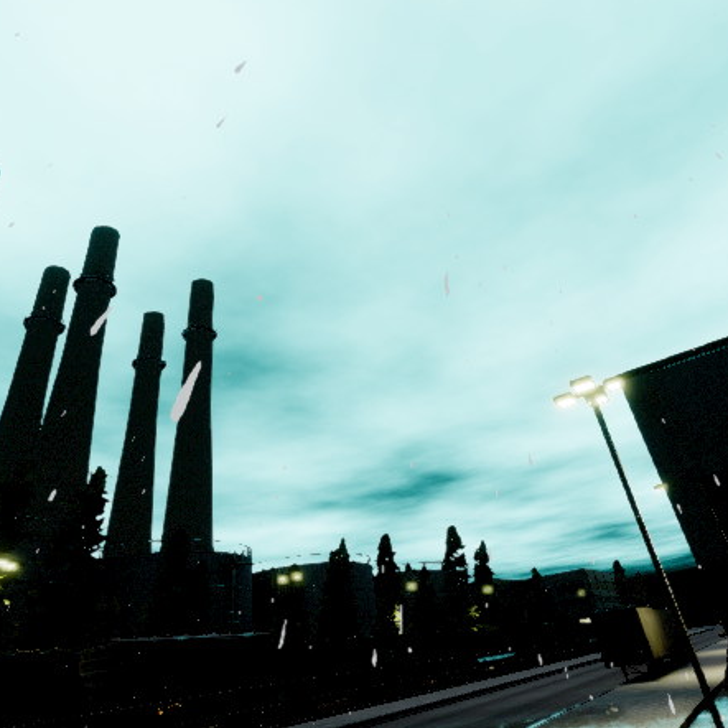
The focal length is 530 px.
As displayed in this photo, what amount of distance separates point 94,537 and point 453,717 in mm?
26624

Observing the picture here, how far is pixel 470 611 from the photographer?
82185 millimetres

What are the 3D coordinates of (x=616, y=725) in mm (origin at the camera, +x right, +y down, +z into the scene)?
(8198, 11642, 18292)

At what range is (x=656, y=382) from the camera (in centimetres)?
1287

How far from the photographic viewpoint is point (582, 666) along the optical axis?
192 feet

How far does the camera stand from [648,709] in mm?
20610

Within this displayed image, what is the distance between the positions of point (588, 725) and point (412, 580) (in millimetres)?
67059

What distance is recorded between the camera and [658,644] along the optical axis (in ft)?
108

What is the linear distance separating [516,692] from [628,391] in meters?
33.8

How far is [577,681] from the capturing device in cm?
4124

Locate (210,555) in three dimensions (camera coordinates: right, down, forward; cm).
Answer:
(-1518, 1870, 5354)

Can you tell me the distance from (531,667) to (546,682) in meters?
22.6

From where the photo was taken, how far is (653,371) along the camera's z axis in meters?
12.9

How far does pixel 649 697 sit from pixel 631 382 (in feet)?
59.9

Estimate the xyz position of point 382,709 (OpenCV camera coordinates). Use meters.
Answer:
(1.20, 21.96, 35.87)

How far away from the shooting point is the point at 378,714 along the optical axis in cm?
3294

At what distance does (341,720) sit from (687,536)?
90.3 ft

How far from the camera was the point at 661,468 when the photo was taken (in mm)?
12118
